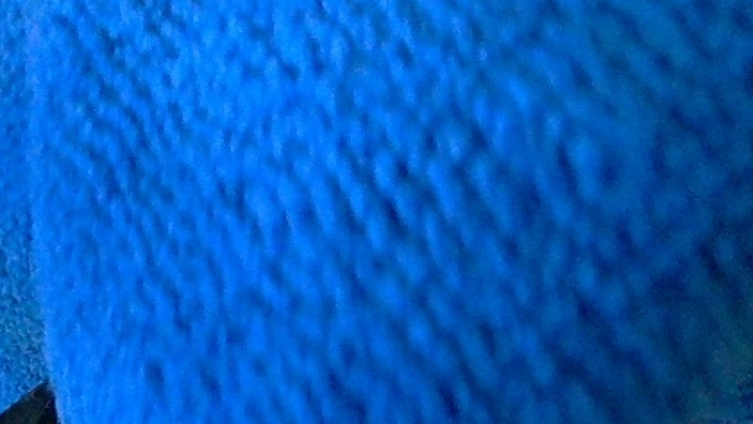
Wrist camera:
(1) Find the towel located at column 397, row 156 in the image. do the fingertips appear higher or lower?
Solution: lower
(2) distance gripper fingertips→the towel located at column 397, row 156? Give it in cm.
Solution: roughly 5.3 centimetres
